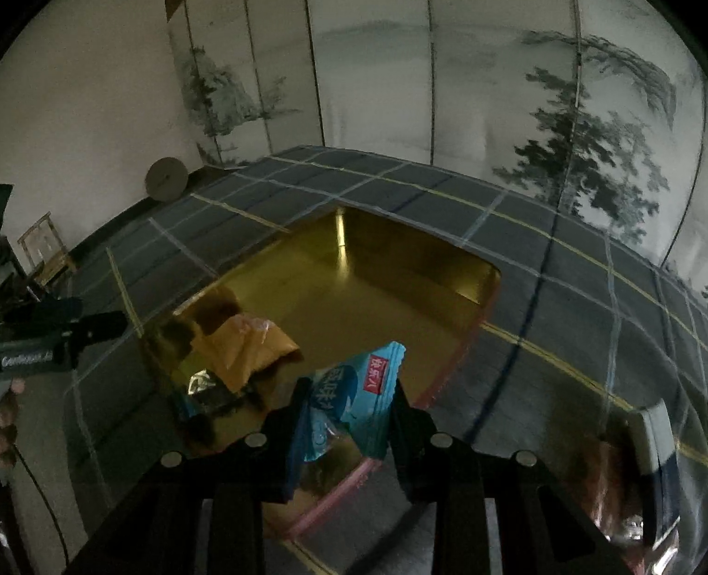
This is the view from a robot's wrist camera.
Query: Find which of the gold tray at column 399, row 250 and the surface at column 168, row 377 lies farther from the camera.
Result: gold tray at column 399, row 250
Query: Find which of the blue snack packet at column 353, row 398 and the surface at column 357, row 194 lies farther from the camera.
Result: surface at column 357, row 194
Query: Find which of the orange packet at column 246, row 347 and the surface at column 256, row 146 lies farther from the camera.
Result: surface at column 256, row 146
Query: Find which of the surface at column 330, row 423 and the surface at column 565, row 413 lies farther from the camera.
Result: surface at column 565, row 413
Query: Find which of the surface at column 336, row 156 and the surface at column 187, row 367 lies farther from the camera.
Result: surface at column 336, row 156
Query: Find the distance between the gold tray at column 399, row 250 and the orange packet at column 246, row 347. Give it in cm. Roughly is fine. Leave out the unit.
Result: 17
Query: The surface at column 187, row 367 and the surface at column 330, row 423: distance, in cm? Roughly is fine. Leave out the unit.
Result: 17
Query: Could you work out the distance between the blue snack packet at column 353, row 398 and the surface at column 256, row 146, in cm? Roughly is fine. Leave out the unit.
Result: 183
